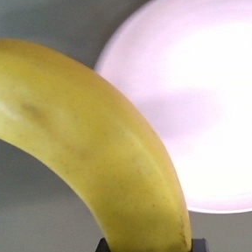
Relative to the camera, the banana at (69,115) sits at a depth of 119 millimeters.
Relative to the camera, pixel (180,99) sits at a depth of 251 millimeters.
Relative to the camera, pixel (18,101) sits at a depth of 118 millimeters.
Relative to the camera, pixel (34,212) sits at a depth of 358 millimeters.
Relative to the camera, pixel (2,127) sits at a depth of 124 millimeters.
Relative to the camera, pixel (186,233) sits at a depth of 135 millimeters.
